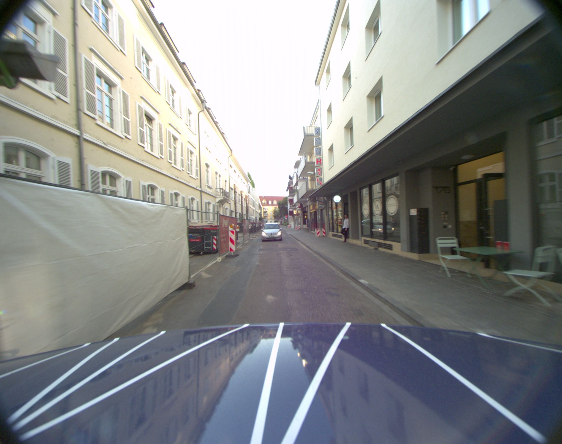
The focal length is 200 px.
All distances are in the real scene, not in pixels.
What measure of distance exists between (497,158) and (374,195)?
5.60 m

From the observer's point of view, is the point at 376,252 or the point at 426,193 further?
the point at 376,252

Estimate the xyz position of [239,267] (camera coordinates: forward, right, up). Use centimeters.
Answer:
(771, -168, -168)

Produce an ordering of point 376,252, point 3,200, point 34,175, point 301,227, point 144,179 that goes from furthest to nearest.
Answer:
point 301,227 → point 144,179 → point 376,252 → point 34,175 → point 3,200

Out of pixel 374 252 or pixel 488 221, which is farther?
pixel 374 252

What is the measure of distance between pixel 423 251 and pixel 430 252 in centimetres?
26

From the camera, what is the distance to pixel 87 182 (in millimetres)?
7317

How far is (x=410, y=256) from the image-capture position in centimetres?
699

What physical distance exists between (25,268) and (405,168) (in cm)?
861

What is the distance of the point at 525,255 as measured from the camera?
3665 millimetres

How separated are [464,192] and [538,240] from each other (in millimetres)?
3513

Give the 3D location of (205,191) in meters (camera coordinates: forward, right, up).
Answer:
(19.59, -7.59, 3.19)

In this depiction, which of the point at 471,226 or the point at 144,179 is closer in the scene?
the point at 471,226

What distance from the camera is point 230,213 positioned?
101 feet

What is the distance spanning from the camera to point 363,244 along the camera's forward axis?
34.5 feet

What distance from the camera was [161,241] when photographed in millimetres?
3608

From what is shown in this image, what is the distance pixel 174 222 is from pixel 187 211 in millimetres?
12693

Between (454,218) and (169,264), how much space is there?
27.3 ft

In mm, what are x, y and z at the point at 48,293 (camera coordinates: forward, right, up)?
(1746, -2064, -608)

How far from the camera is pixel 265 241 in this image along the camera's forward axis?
56.7 feet

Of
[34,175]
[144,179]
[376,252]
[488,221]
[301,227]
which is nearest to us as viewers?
[488,221]

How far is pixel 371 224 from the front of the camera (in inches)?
377

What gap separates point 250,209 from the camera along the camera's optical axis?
57492 millimetres
